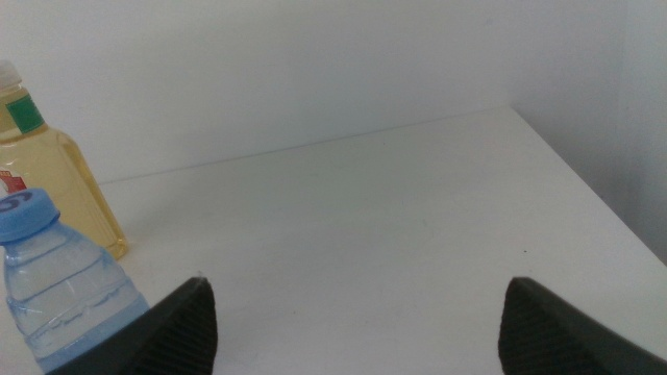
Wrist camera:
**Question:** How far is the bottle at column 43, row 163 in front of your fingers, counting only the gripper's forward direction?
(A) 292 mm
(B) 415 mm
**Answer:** (A)

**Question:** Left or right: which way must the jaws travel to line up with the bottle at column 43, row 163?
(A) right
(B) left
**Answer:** (B)

